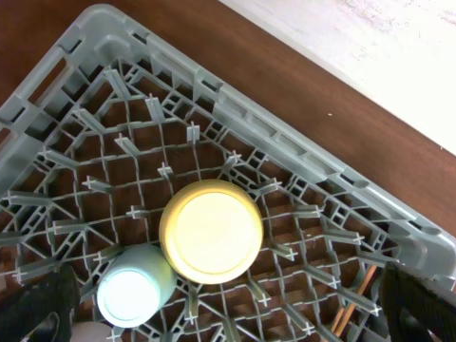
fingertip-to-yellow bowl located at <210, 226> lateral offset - Left 0.8 inches
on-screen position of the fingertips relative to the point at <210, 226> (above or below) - Below
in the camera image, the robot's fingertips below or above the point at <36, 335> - Above
